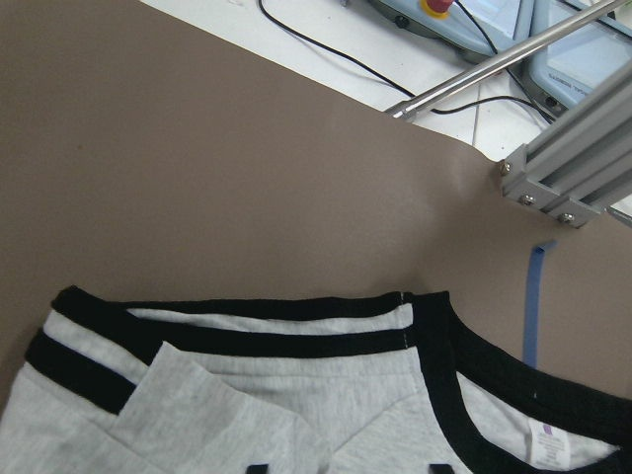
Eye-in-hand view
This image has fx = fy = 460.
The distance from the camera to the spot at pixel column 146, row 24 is 11.3 inches.
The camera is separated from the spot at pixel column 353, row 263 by 10.3 inches.
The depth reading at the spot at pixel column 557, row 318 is 11.5 inches.
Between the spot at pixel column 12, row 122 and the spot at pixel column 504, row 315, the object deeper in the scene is the spot at pixel column 504, row 315.
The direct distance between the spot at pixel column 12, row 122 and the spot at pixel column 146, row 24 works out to 4.1 inches.
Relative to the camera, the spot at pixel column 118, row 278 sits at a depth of 8.6 inches.
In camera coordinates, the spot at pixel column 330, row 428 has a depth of 8.4 inches.
